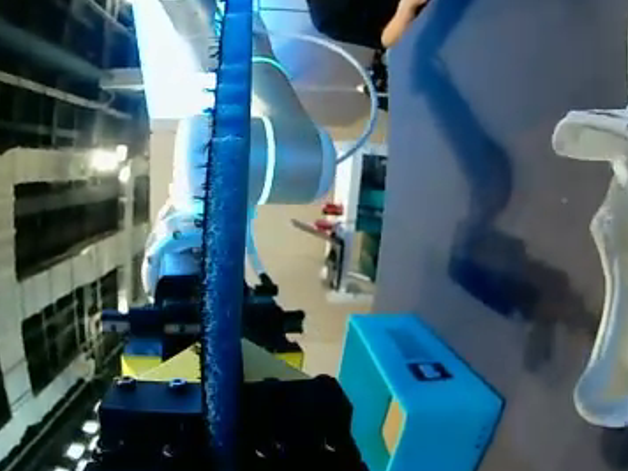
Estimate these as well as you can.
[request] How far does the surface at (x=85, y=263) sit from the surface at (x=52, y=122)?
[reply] 2.29 m.
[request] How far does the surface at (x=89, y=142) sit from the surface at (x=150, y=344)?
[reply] 5.80 m.
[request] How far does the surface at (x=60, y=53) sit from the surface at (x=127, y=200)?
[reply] 2.93 m.
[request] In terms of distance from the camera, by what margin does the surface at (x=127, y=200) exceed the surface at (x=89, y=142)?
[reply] 1.22 m.
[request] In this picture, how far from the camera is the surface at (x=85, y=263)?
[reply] 5.03 m.
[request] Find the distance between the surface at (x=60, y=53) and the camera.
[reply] 3.75 m.
